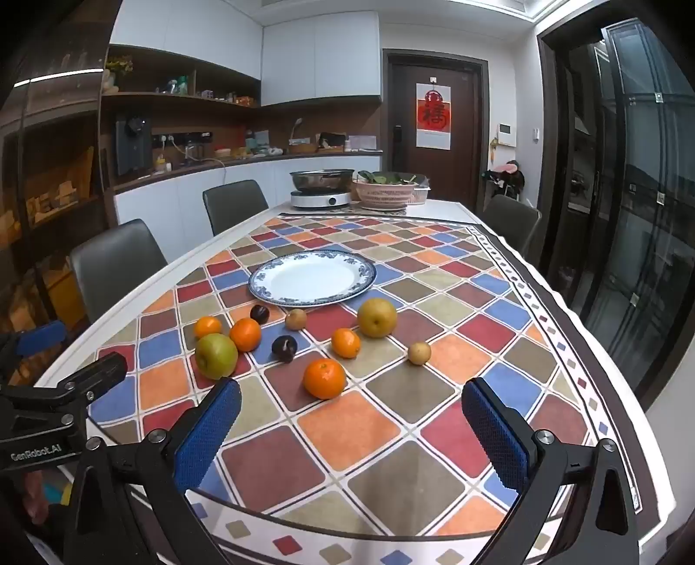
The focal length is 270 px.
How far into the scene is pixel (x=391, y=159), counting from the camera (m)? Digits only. 2.202
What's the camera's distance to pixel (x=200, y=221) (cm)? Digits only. 123.3
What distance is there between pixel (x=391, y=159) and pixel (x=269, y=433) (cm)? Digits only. 247.9
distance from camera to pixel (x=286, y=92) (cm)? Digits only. 165.7
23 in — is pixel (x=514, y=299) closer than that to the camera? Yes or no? yes
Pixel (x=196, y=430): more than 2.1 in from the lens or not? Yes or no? yes
